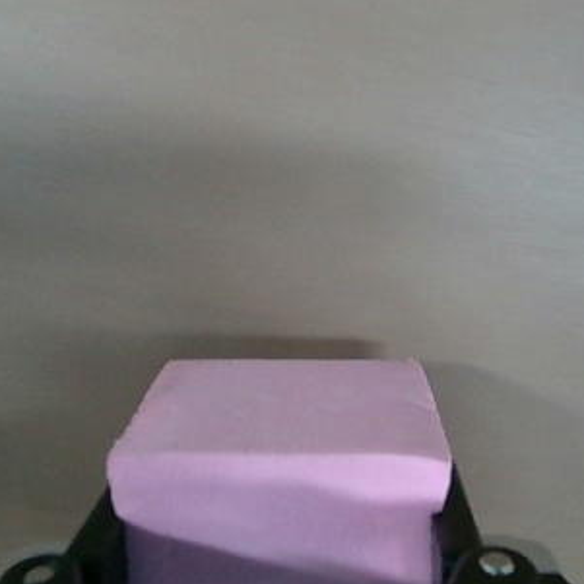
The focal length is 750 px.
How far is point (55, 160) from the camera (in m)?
0.214
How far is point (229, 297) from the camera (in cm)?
21.5
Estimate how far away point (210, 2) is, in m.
0.210
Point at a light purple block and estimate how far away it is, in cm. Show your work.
Position in the image: (280, 487)
Edges: (125, 520), (429, 520)
Size in the image = 429 - 125 = 304 px
True size ≈ 5.3 cm
Distance = focal length · true size / size in the image = 750 · 5.3 / 304 = 13.1 cm
